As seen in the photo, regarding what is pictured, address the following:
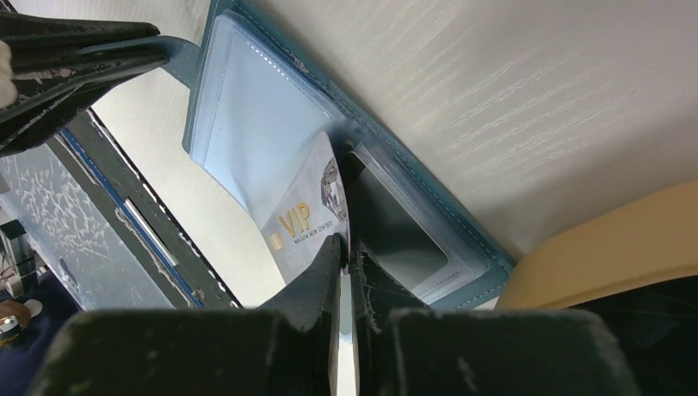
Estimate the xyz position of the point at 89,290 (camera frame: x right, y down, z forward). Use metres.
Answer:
(-0.397, 0.141, 0.561)

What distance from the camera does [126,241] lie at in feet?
1.141

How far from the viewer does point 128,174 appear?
286 mm

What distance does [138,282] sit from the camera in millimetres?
392

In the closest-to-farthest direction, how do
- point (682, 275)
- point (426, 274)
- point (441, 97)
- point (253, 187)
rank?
1. point (682, 275)
2. point (441, 97)
3. point (426, 274)
4. point (253, 187)

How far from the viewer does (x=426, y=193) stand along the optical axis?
13.4cm

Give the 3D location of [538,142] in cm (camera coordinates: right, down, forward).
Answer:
(5.6, -1.6, 10.9)

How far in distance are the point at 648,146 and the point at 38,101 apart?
0.194 meters

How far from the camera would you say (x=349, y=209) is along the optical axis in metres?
0.155

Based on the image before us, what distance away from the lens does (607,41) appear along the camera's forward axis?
0.294 feet

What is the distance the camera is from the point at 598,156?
0.102 m

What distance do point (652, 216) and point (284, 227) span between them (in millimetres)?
146

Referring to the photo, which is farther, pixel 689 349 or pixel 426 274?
pixel 426 274

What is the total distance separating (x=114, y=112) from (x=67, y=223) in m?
0.276

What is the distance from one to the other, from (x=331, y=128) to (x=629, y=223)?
98mm

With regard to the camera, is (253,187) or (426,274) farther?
(253,187)

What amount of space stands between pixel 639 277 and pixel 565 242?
3.4 cm

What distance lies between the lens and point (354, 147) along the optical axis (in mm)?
140

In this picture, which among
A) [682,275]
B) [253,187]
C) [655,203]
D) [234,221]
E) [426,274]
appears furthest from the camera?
[234,221]

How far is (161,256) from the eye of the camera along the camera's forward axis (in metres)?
0.322

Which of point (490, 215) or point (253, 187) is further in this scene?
point (253, 187)

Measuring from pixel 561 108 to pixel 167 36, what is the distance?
164mm

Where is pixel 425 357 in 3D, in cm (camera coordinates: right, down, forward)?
(0.7, 1.4, 3.2)
